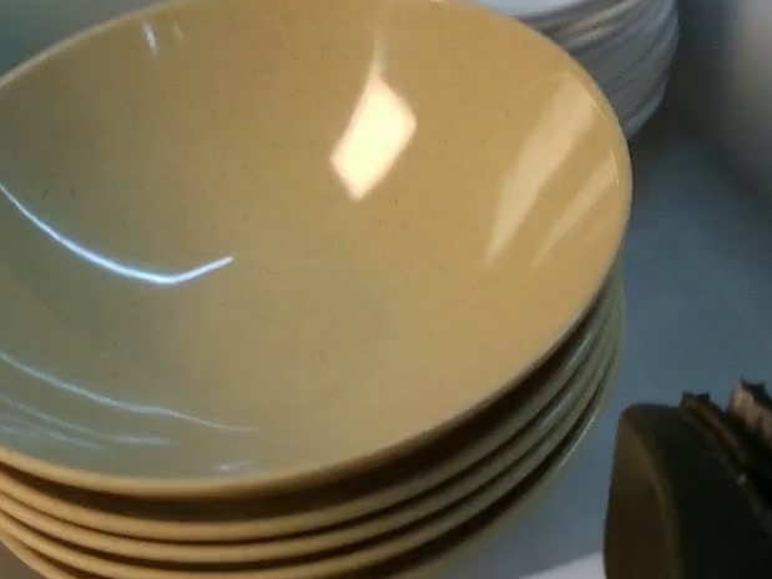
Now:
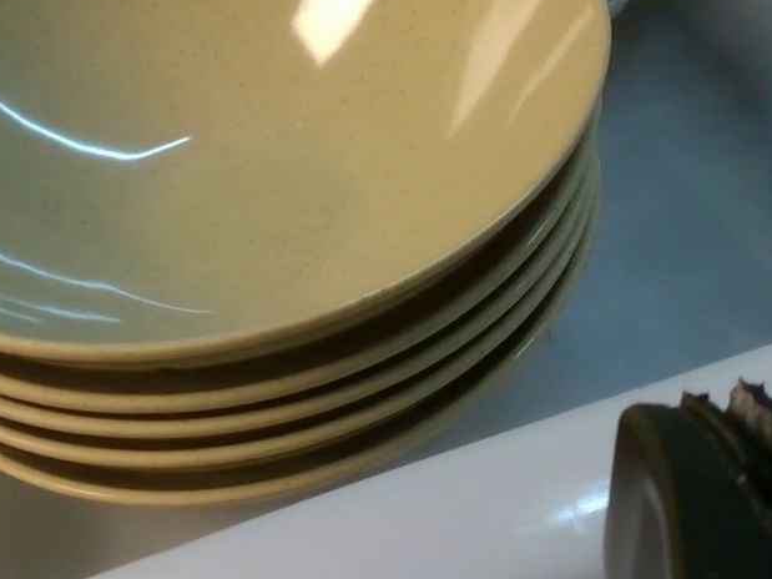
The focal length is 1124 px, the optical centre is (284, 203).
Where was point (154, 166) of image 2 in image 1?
[197, 286]
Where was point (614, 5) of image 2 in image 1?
[632, 130]
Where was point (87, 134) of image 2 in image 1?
[134, 255]
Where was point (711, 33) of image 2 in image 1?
[728, 153]
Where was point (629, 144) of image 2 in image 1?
[650, 260]
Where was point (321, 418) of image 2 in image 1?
[364, 546]
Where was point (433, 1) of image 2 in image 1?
[463, 134]
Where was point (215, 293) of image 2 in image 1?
[257, 410]
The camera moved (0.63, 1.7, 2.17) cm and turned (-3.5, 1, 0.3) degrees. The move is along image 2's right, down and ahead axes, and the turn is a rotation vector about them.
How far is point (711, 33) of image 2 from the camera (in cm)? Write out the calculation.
In image 1: (728, 153)
Lens distortion: small
With the camera's turn undone = (728, 153) rotated by (3.5, -1, -0.3) degrees = (707, 82)
Shift in y = 82 - 33 = 49 px
Pixels from centre = 82 - 203 = -121 px
Depth = (focal length · move down - pixels from centre · move ahead) / shift = (1124 · 1.7 - (-121) · 2.17) / 49 = (1910.8 - (-262.57)) / 49 = 2173.37 / 49 = 44.4 cm
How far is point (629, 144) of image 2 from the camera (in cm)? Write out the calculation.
In image 1: (650, 260)
Lens distortion: small
With the camera's turn undone = (650, 260) rotated by (3.5, -1, -0.3) degrees = (628, 189)
Shift in y = 189 - 144 = 45 px
Pixels from centre = 189 - 203 = -14 px
Depth = (focal length · move down - pixels from centre · move ahead) / shift = (1124 · 1.7 - (-14) · 2.17) / 45 = (1910.8 - (-30.38)) / 45 = 1941.18 / 45 = 43.1 cm
